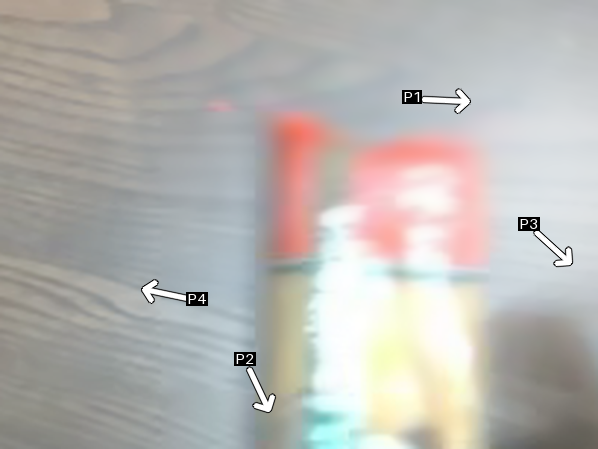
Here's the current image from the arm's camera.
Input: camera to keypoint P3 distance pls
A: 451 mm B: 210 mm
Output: A
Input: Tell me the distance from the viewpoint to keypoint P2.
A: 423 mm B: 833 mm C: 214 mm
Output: A
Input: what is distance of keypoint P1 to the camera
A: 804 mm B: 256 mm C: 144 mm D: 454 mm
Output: D
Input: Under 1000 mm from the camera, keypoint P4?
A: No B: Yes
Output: B
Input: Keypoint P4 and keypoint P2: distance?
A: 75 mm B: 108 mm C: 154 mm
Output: A
